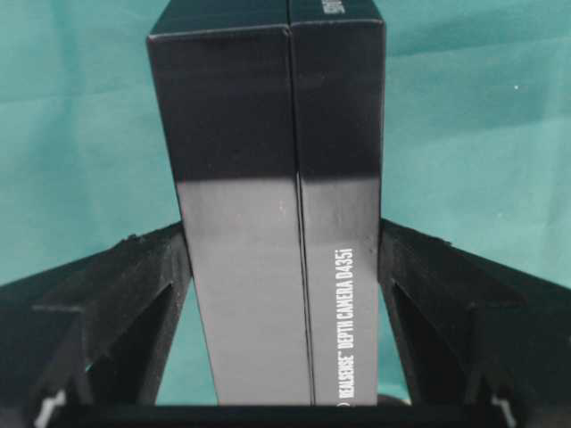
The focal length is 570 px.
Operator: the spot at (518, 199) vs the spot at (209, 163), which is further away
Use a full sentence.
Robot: In terms of distance to the camera, between the spot at (518, 199) and the spot at (209, 163) the larger belongs to the spot at (518, 199).
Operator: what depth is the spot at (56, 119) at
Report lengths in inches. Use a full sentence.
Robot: From where the picture was taken, the spot at (56, 119) is about 11.3 inches away.
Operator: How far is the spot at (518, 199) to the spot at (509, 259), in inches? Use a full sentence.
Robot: The distance separating the spot at (518, 199) and the spot at (509, 259) is roughly 1.6 inches.
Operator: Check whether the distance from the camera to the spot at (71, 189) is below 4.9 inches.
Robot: no
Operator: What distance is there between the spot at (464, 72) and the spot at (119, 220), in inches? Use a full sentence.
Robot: The distance of the spot at (464, 72) from the spot at (119, 220) is about 7.9 inches.
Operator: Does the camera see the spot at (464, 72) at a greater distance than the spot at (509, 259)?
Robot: no
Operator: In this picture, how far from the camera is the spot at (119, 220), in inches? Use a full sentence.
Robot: In camera coordinates, the spot at (119, 220) has a depth of 12.5 inches.
